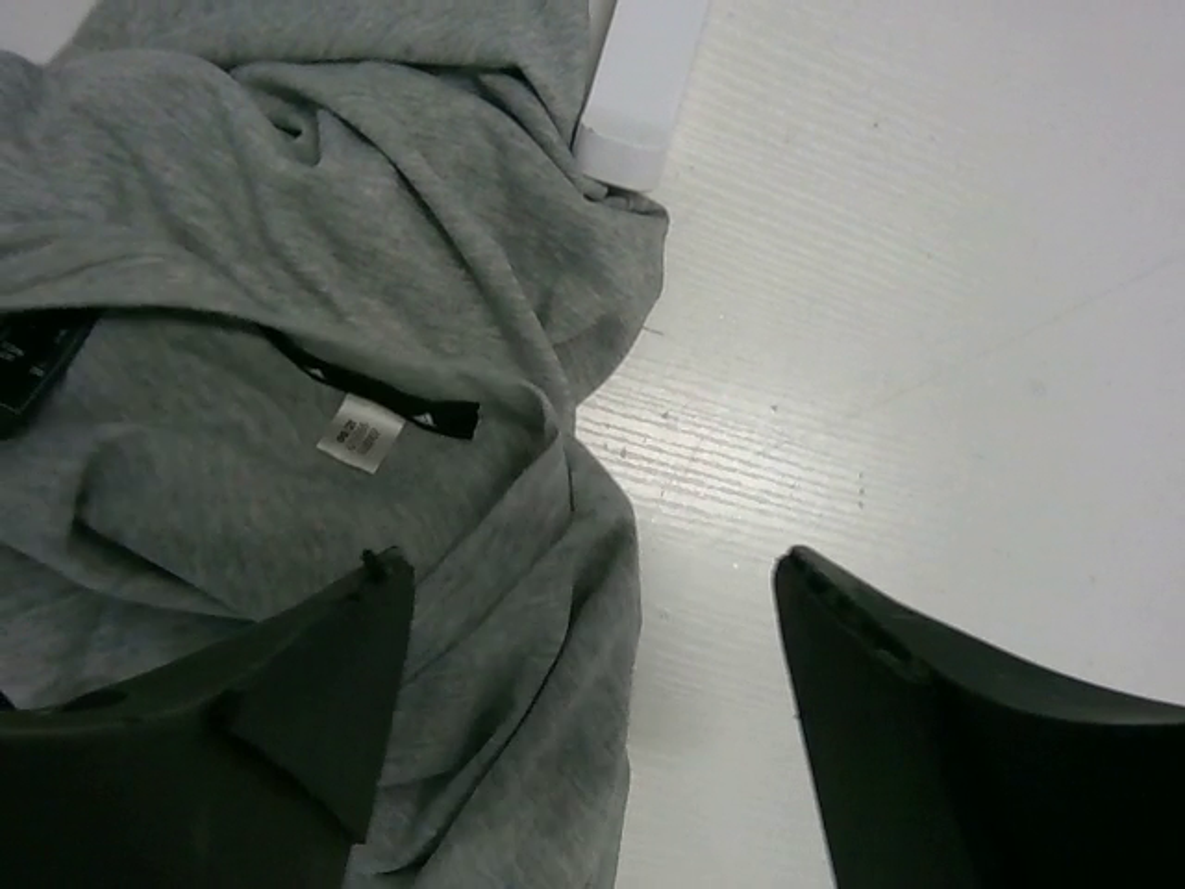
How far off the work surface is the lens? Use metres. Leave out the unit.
0.246
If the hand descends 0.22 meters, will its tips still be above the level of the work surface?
Nope.
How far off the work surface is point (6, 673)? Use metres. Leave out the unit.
0.072
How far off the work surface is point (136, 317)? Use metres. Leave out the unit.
0.051
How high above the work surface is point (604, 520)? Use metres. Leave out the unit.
0.056
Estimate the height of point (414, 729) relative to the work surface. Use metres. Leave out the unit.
0.054
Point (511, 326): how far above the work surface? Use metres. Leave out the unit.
0.027
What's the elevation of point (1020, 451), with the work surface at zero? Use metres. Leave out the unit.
0.000
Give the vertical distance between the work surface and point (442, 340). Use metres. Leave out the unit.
0.031
